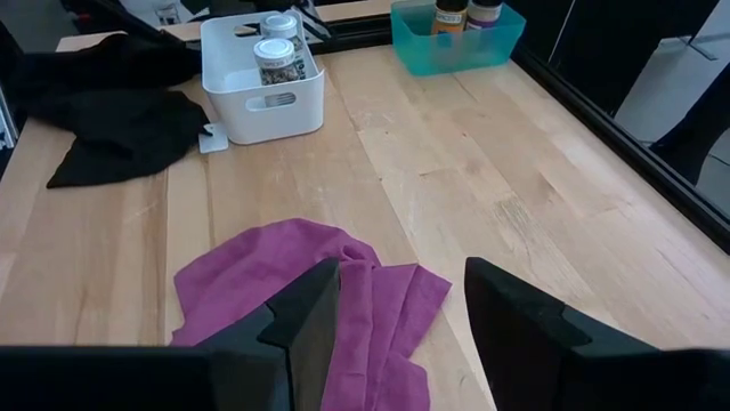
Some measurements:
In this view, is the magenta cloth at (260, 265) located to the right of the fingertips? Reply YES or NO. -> NO
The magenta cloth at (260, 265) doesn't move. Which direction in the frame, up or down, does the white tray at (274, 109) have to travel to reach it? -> down
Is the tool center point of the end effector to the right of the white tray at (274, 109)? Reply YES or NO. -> YES
